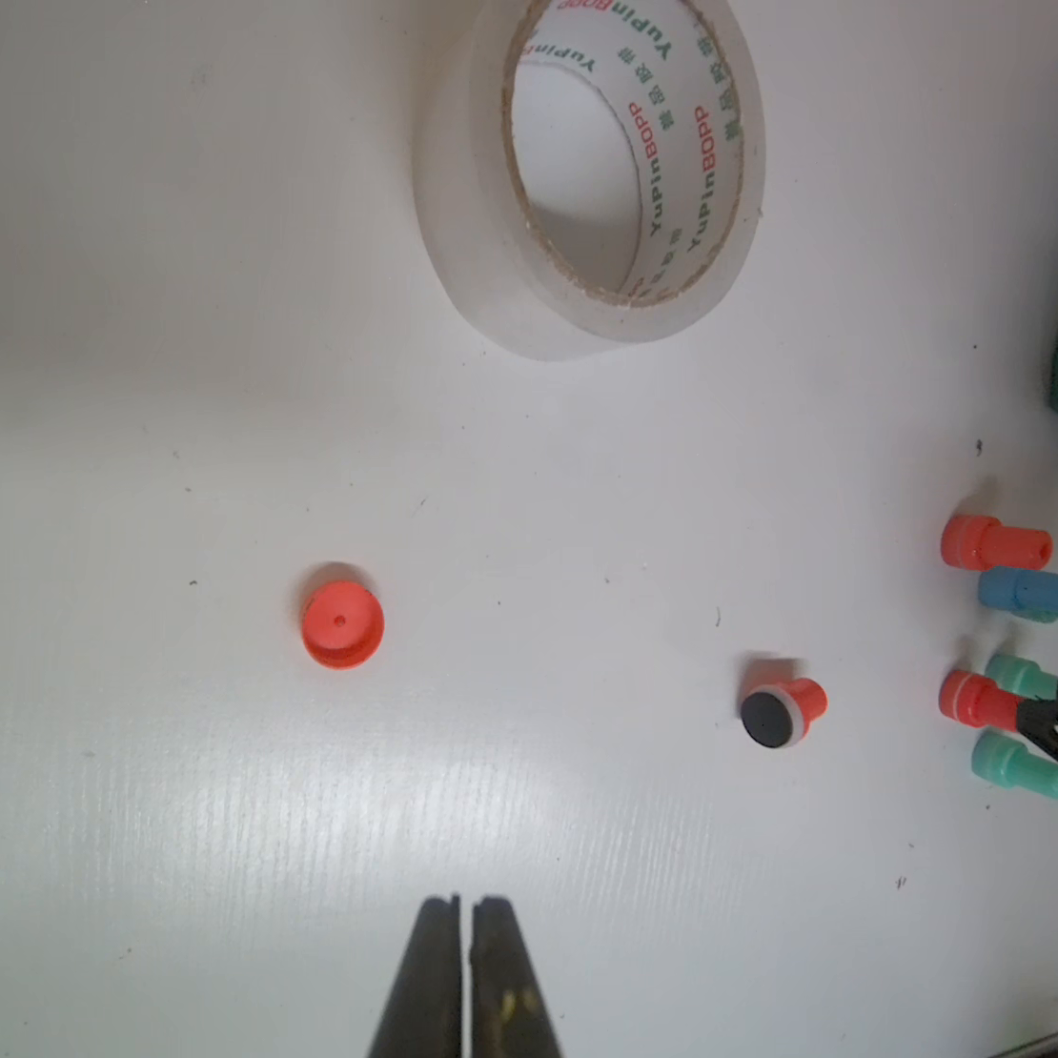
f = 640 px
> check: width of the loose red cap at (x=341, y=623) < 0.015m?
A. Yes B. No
B. No
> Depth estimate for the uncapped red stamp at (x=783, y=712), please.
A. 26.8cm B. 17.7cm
A. 26.8cm
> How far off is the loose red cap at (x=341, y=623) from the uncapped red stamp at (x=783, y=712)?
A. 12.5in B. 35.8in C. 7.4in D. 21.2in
C. 7.4in
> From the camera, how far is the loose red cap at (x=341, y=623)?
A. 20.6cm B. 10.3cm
A. 20.6cm
